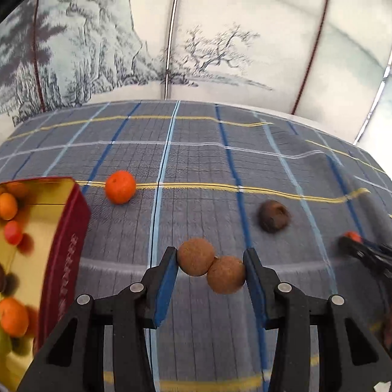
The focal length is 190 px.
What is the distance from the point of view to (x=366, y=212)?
20.8 cm

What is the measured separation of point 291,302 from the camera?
0.190 ft

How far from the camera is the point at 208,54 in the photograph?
0.476 m

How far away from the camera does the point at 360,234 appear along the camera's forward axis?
20.2cm

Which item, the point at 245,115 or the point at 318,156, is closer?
the point at 318,156

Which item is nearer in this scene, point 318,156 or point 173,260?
point 173,260

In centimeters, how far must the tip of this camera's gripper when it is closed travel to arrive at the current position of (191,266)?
3.0

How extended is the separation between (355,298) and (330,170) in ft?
0.754

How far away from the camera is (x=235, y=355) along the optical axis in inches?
4.32

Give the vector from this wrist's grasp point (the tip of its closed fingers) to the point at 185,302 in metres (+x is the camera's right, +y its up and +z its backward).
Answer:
(-0.021, -0.052, -0.015)

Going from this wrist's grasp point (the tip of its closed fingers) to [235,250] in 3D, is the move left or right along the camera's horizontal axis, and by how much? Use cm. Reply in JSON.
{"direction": "right", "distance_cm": 3.0}

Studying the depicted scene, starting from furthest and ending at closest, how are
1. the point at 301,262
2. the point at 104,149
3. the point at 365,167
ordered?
the point at 365,167 → the point at 104,149 → the point at 301,262

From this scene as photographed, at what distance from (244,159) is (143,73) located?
486 mm

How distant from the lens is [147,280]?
80 mm

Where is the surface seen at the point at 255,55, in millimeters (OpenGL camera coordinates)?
(185, 477, -468)

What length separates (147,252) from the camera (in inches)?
6.83

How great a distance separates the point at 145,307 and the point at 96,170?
9.47 inches

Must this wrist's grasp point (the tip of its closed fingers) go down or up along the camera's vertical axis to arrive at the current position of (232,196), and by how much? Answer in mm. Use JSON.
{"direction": "up", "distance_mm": 40}

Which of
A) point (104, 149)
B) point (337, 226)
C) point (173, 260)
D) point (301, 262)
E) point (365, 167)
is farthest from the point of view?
point (365, 167)

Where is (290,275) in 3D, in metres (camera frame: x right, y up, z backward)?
(0.099, -0.083, -0.164)

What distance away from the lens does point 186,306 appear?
0.461 feet

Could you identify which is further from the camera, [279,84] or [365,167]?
[279,84]

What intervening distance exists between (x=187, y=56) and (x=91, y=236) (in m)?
0.587

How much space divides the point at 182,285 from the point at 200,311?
2.9 centimetres

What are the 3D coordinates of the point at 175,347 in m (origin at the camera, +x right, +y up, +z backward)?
(-0.020, -0.124, -0.114)

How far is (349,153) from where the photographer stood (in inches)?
16.01

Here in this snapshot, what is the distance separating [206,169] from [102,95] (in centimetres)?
54.0
